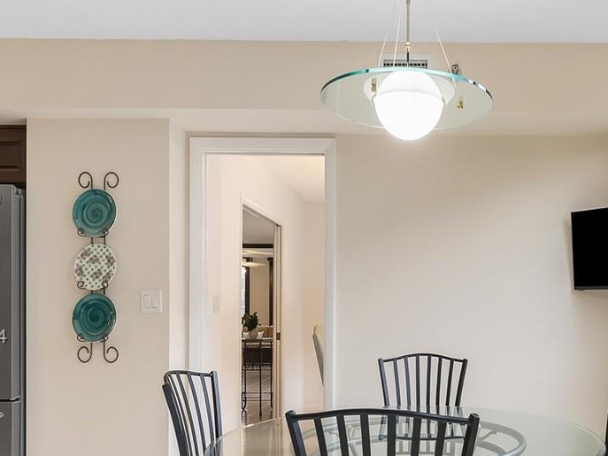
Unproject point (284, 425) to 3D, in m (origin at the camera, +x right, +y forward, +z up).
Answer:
(-0.08, 2.90, -0.85)

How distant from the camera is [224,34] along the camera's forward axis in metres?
3.72

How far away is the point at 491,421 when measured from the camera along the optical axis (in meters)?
2.70

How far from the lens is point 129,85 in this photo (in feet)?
12.6

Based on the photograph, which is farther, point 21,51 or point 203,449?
point 21,51

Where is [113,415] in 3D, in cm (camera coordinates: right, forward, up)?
(-101, 386, -104)

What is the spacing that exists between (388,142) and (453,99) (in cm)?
181

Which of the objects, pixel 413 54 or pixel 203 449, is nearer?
pixel 203 449

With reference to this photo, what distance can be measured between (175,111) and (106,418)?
1691 mm

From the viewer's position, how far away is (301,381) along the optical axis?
6.78m

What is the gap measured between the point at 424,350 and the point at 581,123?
1.54 meters

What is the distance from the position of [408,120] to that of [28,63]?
8.08 feet

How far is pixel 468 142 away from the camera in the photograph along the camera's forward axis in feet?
13.0

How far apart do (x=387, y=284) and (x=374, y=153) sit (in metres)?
0.76

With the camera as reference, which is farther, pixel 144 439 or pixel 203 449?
pixel 144 439

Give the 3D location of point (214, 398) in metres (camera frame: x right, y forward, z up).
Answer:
(-0.35, 2.83, -0.71)

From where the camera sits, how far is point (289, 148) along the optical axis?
4152 mm

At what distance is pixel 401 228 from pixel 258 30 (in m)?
1.26

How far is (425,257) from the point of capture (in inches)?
154

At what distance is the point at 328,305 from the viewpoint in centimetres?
395

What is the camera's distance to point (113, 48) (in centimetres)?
387
